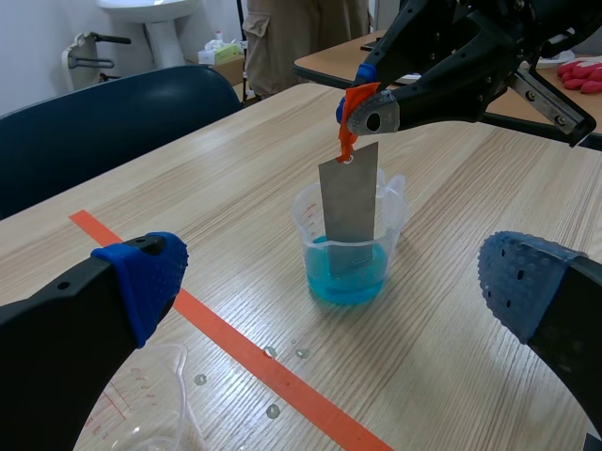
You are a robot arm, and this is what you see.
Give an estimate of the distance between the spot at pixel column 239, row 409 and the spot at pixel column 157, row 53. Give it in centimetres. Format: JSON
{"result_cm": 255.6}
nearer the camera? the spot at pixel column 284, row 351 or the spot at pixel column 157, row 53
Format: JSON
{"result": "spot at pixel column 284, row 351"}
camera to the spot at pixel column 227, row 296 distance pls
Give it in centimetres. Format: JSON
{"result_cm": 35.2}
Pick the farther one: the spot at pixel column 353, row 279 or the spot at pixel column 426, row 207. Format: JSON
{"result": "spot at pixel column 426, row 207"}
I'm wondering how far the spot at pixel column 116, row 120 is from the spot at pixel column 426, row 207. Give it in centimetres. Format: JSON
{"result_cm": 50.7}
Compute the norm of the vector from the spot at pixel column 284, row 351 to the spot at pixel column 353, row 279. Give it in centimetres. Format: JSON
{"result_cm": 8.3}
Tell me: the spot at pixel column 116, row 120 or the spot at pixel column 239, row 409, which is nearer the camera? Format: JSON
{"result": "spot at pixel column 239, row 409"}
